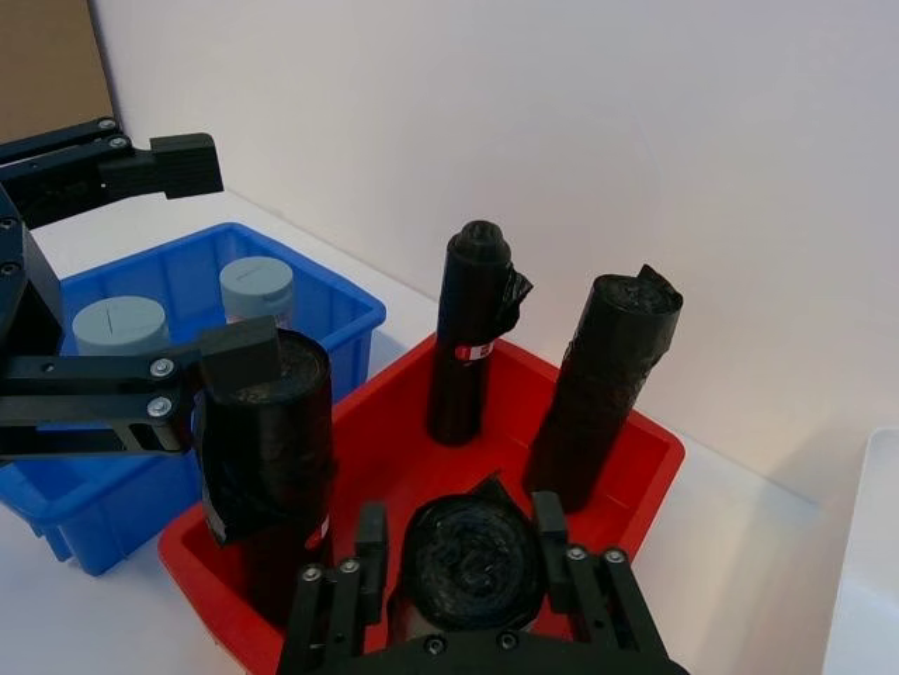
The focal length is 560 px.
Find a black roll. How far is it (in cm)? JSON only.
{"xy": [628, 319], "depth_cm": 27.1}
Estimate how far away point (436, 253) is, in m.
0.508
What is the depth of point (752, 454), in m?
0.413
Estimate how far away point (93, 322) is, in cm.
32.3
